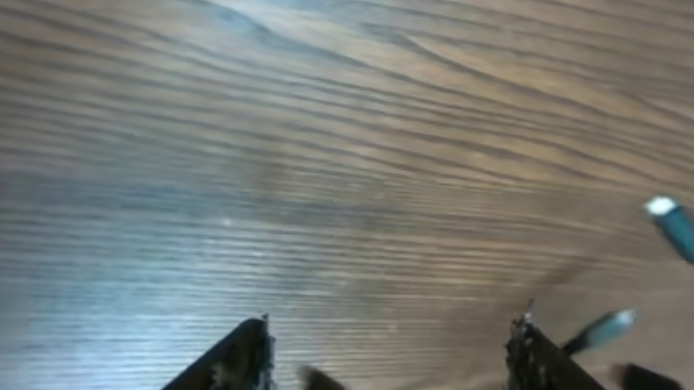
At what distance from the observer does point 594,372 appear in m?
0.323

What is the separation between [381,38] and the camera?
0.202 meters

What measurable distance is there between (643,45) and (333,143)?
6.31 inches

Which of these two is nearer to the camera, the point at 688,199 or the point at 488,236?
the point at 488,236

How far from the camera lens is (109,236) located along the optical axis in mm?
201

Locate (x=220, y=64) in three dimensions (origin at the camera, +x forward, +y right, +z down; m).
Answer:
(0.190, -0.044, -0.046)

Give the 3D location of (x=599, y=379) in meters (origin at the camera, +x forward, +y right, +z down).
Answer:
(0.328, 0.159, 0.116)

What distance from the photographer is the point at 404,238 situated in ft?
0.790

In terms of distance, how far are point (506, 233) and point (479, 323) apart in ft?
0.169

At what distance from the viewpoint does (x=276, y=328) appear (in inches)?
9.38

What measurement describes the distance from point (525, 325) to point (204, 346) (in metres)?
0.166

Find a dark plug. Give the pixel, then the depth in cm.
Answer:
(652,389), 35.1 cm

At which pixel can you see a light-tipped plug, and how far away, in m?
[665, 212], 0.290 m

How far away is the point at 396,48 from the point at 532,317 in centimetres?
17.0

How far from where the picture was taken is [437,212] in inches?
9.49

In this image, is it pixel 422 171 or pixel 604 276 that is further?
pixel 604 276

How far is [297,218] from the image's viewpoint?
221 millimetres

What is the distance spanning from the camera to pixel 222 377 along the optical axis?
0.074 m
